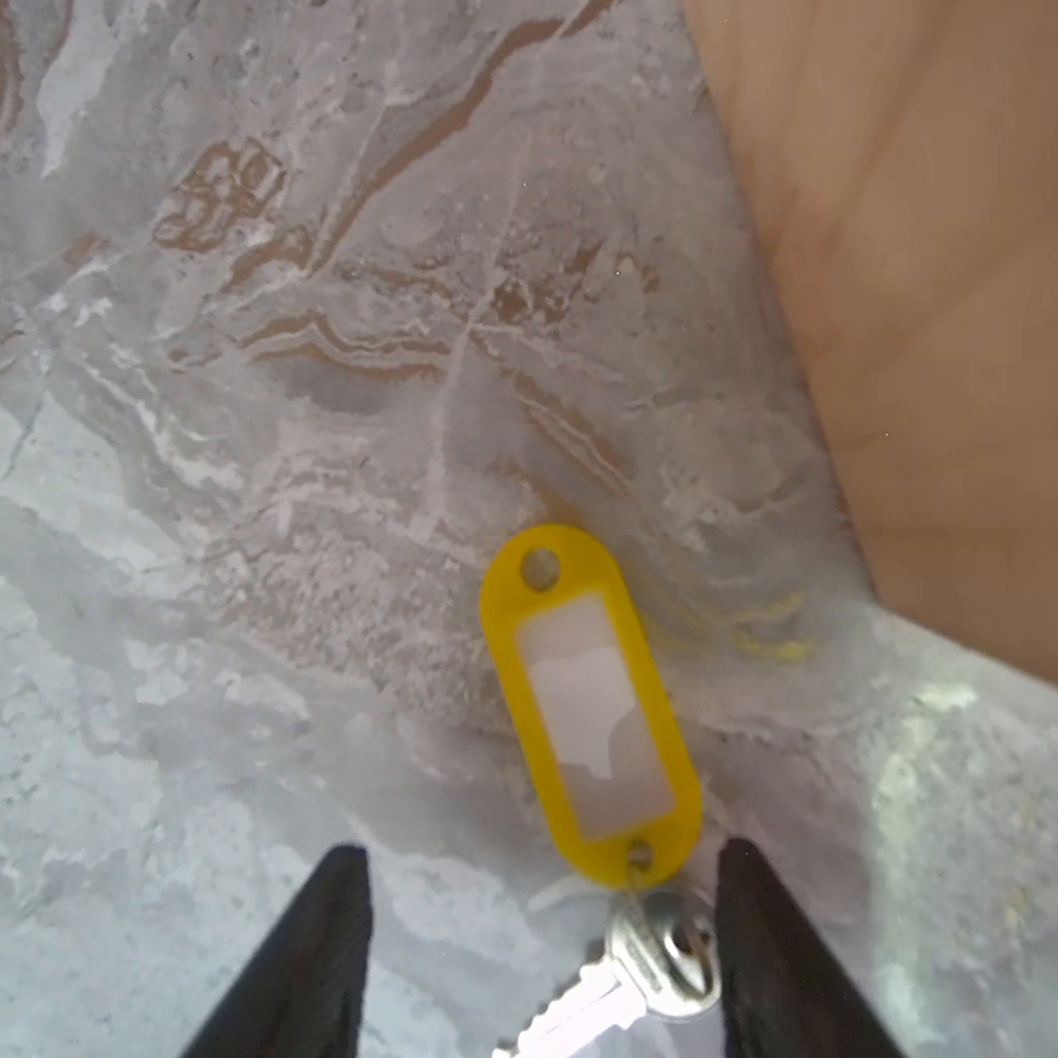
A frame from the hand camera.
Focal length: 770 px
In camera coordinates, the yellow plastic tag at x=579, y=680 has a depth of 11.4cm.
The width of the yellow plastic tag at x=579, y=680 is 2.2cm.
